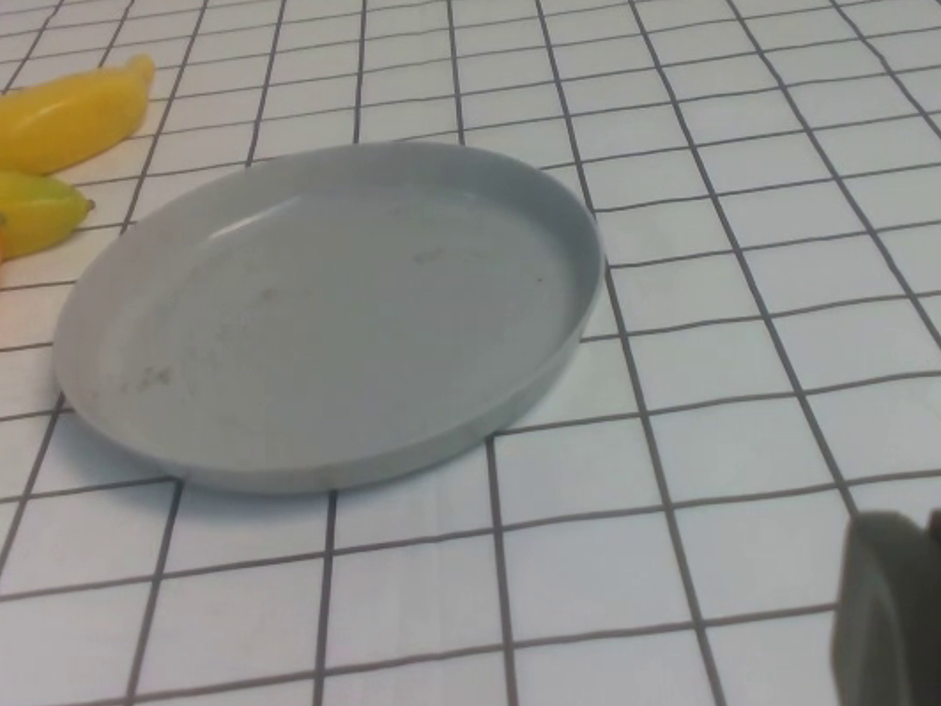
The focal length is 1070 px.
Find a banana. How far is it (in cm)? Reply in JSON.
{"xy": [38, 130], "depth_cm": 47.8}
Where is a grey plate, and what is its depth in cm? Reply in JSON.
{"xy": [329, 319], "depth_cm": 38.8}
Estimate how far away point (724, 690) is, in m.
0.26
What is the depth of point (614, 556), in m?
0.29
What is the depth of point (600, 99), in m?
0.50
